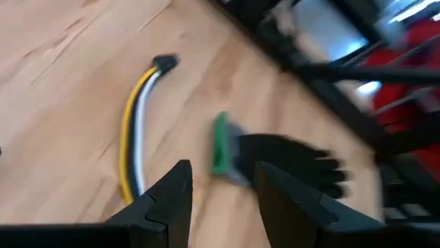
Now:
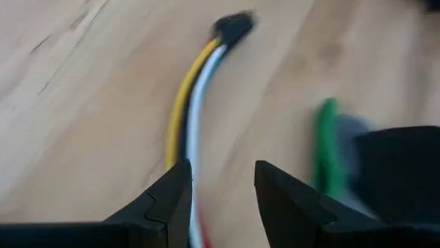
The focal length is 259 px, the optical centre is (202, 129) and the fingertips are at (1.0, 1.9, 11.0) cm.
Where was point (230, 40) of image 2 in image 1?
[163, 69]
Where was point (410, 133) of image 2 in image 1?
[271, 138]
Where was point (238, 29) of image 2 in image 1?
[168, 63]
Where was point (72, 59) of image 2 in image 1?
[54, 66]
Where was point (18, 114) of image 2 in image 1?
[12, 98]
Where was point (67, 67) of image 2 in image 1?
[50, 71]
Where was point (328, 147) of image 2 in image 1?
[221, 140]
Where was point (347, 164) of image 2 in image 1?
[232, 151]
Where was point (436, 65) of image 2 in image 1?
[285, 102]
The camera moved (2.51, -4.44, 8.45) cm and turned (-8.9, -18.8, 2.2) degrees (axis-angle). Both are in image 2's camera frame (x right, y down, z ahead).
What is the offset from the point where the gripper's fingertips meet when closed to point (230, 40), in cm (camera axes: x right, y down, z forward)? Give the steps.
Same point in image 1: (163, 69)
Lens distortion: small
Corrected for the turn = (163, 69) rotated by (8.9, 18.8, -2.2) degrees = (246, 24)
Parallax in x = 246 − 230 = 16 px
Pixels from centre = 246 − 202 = 44 px
Depth = (focal length × move right − pixels from centre × move ahead) ÷ parallax = (259 × 2.51 − 44 × 8.45) ÷ 16 = (650.09 − 371.8) ÷ 16 = 278.29 ÷ 16 = 17.4 cm
Right of the camera = (x − centre x) × depth ÷ focal length = (230 − 202) × 17.4 ÷ 259 = 1.9 cm
Down from the camera = (y − centre y) × depth ÷ focal length = (40 − 129) × 17.4 ÷ 259 = -6.0 cm
From the fingertips = (right, down, depth) − fingertips = (1.9, -6.0, 17.4) − (1.0, 1.9, 11.0) = (0.9, -7.9, 6.4) cm
Between the fingers? no
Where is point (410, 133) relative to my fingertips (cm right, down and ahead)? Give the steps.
Same point in image 1: (271, 138)
Lens distortion: small
Corrected for the turn = (271, 138) rotated by (8.9, 18.8, -2.2) degrees = (376, 90)
Parallax in y = 90 − 133 = -43 px
Pixels from centre = 90 − 129 = -39 px
Depth = (focal length × move down − pixels from centre × move ahead) ÷ parallax = (259 × (-4.44) − (-39) × 8.45) ÷ (-43) = (-1149.96 − (-329.55)) ÷ (-43) = -820.41 ÷ (-43) = 19.1 cm
Right of the camera ≈ 15.5 cm
Down from the camera ≈ 0.3 cm
From the fingertips = (right, down, depth) − fingertips = (15.5, 0.3, 19.1) − (1.0, 1.9, 11.0) = (14.5, -1.6, 8.1) cm
Between the fingers? no
